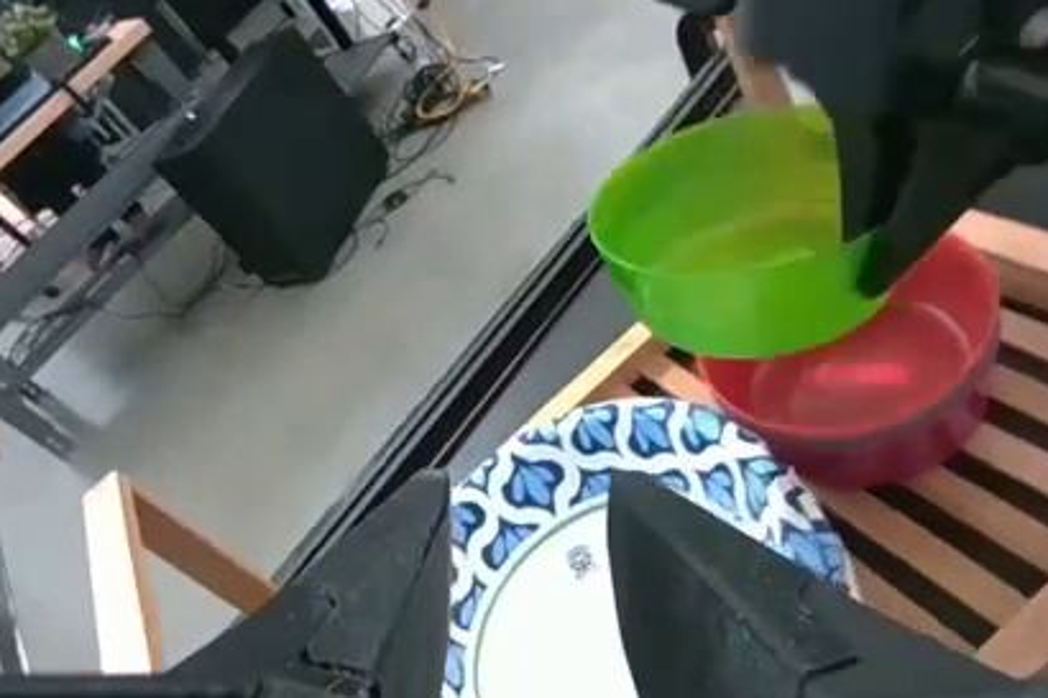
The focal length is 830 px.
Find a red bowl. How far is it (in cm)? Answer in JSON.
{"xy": [867, 379], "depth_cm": 36.9}
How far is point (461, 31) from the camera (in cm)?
340.8
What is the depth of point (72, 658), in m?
2.042
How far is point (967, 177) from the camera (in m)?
0.220
